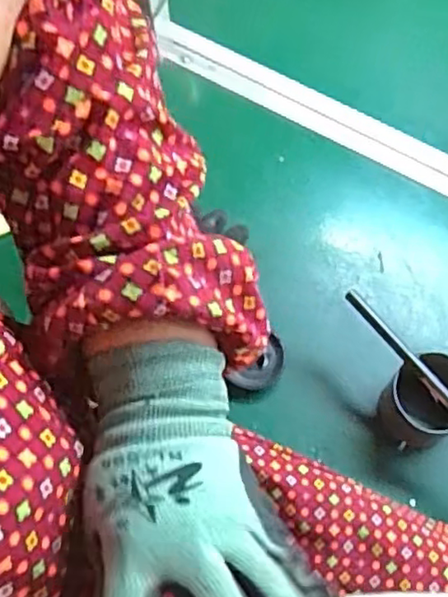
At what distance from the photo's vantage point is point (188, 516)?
257 mm

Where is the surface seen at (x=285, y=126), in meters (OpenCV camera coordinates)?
(0.069, -0.173, 0.706)

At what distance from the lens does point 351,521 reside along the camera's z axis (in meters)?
0.424

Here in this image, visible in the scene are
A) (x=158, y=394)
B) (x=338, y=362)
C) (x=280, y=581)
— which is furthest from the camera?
(x=338, y=362)

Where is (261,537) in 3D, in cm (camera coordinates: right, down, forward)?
(1.6, 10.8, 26.8)

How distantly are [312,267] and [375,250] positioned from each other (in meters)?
0.068

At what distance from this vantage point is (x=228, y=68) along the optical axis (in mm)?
740

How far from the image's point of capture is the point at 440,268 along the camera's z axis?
2.076ft

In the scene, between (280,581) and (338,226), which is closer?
(280,581)

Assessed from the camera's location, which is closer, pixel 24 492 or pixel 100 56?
pixel 24 492

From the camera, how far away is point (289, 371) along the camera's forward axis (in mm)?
591

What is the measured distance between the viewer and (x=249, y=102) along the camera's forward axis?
72.3cm

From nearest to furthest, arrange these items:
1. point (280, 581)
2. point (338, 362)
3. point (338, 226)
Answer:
point (280, 581) < point (338, 362) < point (338, 226)

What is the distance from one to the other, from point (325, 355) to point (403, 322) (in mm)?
87

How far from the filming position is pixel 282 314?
24.24 inches

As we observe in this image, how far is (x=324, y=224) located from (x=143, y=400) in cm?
40.2

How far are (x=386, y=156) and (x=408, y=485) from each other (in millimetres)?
360

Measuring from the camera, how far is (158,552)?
24.6 cm

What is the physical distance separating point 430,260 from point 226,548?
1.515ft

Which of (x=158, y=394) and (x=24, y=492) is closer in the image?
(x=24, y=492)

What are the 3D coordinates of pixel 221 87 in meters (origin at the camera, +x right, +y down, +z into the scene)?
(0.003, -0.213, 0.729)

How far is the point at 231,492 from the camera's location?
27.8 centimetres

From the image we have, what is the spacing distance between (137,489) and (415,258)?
457mm
